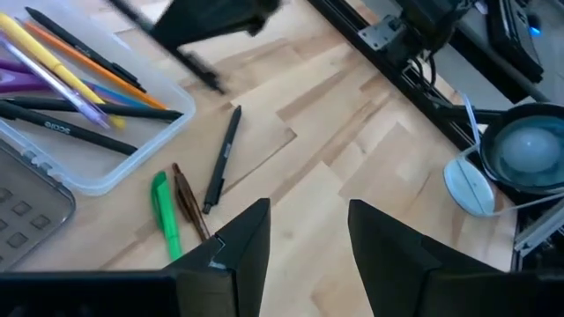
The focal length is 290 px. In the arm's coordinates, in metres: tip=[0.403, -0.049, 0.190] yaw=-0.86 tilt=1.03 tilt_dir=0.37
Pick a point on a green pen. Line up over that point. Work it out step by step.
Green pen: at (161, 197)
Going straight down, the gripper lands at: (194, 288)
Gap right in the picture ~ -0.044 m
Gap up in the picture ~ 0.070 m
Picture right, in the arm's axes = (cos(yaw), sin(yaw)) = (cos(-0.86), sin(-0.86)) = (0.652, -0.758)
Picture up, in the arm's axes = (-sin(yaw), cos(yaw)) = (0.758, 0.652)
Move = gap right * picture right + gap up * picture up = -0.044 * (0.652, -0.758) + 0.070 * (0.758, 0.652) = (0.024, 0.079) m
Goal = tip + move = (0.403, -0.049) + (0.024, 0.079) = (0.427, 0.030) m
Length of the move = sqrt(0.024**2 + 0.079**2) = 0.083 m
Lined up before the move (within 0.02 m)? 0.083 >= 0.02, so no
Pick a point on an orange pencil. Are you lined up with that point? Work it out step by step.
Orange pencil: at (36, 30)
Going straight down, the gripper lands at: (194, 288)
Gap right in the picture ~ -0.197 m
Gap up in the picture ~ 0.221 m
Picture right, in the arm's axes = (cos(yaw), sin(yaw)) = (cos(-0.86), sin(-0.86)) = (0.652, -0.758)
Picture up, in the arm's axes = (-sin(yaw), cos(yaw)) = (0.758, 0.652)
Move = gap right * picture right + gap up * picture up = -0.197 * (0.652, -0.758) + 0.221 * (0.758, 0.652) = (0.039, 0.293) m
Goal = tip + move = (0.403, -0.049) + (0.039, 0.293) = (0.442, 0.244) m
Length of the move = sqrt(0.039**2 + 0.293**2) = 0.296 m
Lined up (within 0.02 m)? 0.296 >= 0.02, so no
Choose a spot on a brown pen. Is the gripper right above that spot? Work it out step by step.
Brown pen: at (189, 206)
Going straight down, the gripper lands at: (194, 288)
Gap right in the picture ~ -0.018 m
Gap up in the picture ~ 0.070 m
Picture right, in the arm's axes = (cos(yaw), sin(yaw)) = (cos(-0.86), sin(-0.86)) = (0.652, -0.758)
Picture up, in the arm's axes = (-sin(yaw), cos(yaw)) = (0.758, 0.652)
Move = gap right * picture right + gap up * picture up = -0.018 * (0.652, -0.758) + 0.070 * (0.758, 0.652) = (0.041, 0.059) m
Goal = tip + move = (0.403, -0.049) + (0.041, 0.059) = (0.444, 0.010) m
Length of the move = sqrt(0.041**2 + 0.059**2) = 0.072 m
Lined up (within 0.02 m)? 0.072 >= 0.02, so no
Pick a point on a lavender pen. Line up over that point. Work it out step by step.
Lavender pen: at (86, 108)
Going straight down, the gripper lands at: (194, 288)
Gap right in the picture ~ -0.122 m
Gap up in the picture ~ 0.128 m
Picture right, in the arm's axes = (cos(yaw), sin(yaw)) = (cos(-0.86), sin(-0.86)) = (0.652, -0.758)
Picture up, in the arm's axes = (-sin(yaw), cos(yaw)) = (0.758, 0.652)
Move = gap right * picture right + gap up * picture up = -0.122 * (0.652, -0.758) + 0.128 * (0.758, 0.652) = (0.017, 0.176) m
Goal = tip + move = (0.403, -0.049) + (0.017, 0.176) = (0.420, 0.127) m
Length of the move = sqrt(0.017**2 + 0.176**2) = 0.177 m
Lined up before the move (within 0.02 m)? 0.177 >= 0.02, so no
